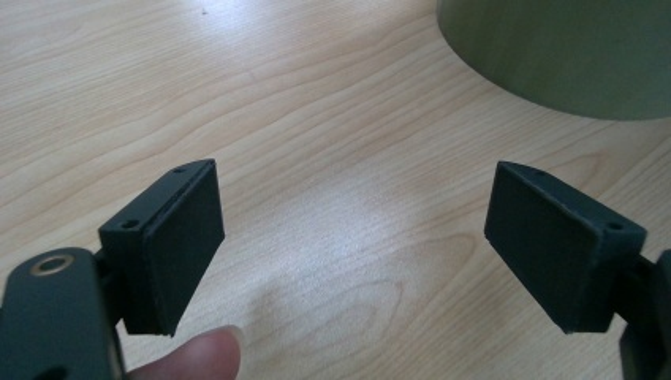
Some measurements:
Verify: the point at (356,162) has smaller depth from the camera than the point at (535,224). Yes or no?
no
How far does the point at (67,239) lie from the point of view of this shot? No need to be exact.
5 in
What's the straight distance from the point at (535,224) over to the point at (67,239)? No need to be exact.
7 in
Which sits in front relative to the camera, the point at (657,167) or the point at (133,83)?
the point at (657,167)
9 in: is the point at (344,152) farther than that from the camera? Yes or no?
no
